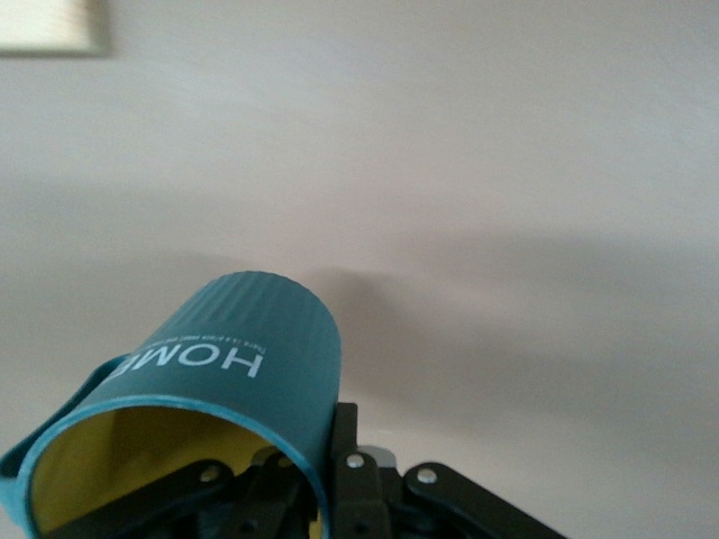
how much farther the spot at pixel 157,224 is than the spot at pixel 160,408:
11.6 cm
camera depth of the spot at pixel 534,506:
30.5 cm
camera depth of the spot at pixel 224,218:
27.6 cm
the spot at pixel 674,345 distance from viewpoint:
26.7 cm
the spot at pixel 214,167 depth estimate:
26.8 cm
the spot at pixel 146,73 z-depth:
25.8 cm
